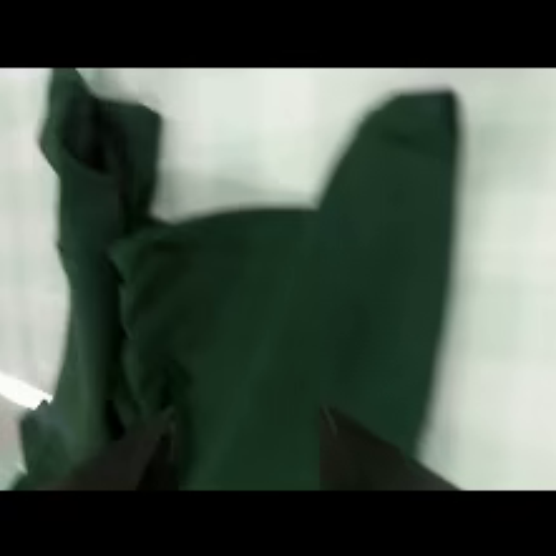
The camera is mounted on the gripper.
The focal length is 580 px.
How much distance separates the camera from the point at x=124, y=232? No need to be exact.
Answer:
39 centimeters
Between the point at x=522, y=338 and the point at x=298, y=255, which is nearer the lens?
Answer:
the point at x=522, y=338
how far past the point at x=376, y=111 is the point at x=200, y=230, depth-wise
No need to be exact.
Answer:
8 centimeters
Judging from the image, how far is the point at x=522, y=338 from the point at x=298, y=255? No need to be exact.
Answer:
12 centimeters
